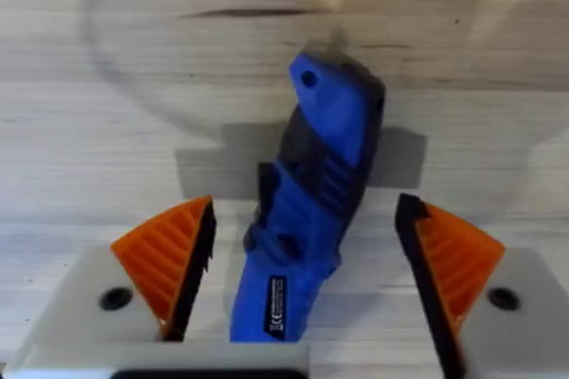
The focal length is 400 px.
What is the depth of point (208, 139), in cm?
21.5
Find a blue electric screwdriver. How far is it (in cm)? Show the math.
Position in the image: (313, 178)
Edge pixels: (259, 189), (352, 217)
Apparent size = sqrt((352 - 259)^2 + (217 - 189)^2) = 97 px
Real size ≈ 4.8 cm
Distance = focal length * real size / apparent size = 400 * 4.8 / 97 = 19.8 cm
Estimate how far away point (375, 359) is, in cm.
32.3
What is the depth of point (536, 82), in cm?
20.0
